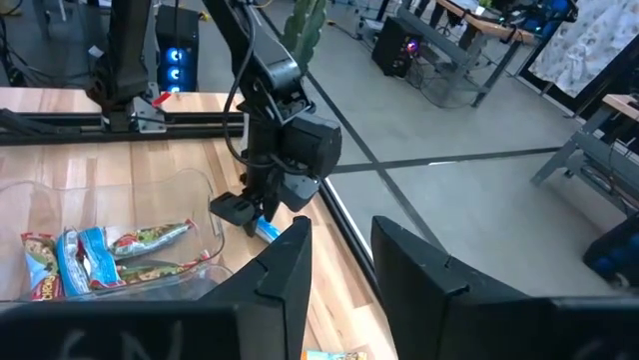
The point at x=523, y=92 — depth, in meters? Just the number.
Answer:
4.417
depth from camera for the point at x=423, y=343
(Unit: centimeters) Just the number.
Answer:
6.9
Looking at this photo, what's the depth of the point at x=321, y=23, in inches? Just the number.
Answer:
20.9
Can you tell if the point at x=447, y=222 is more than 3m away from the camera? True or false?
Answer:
False.
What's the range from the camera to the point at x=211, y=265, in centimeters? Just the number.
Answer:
50.5
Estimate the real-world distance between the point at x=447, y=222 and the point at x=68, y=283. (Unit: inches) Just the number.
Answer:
79.5
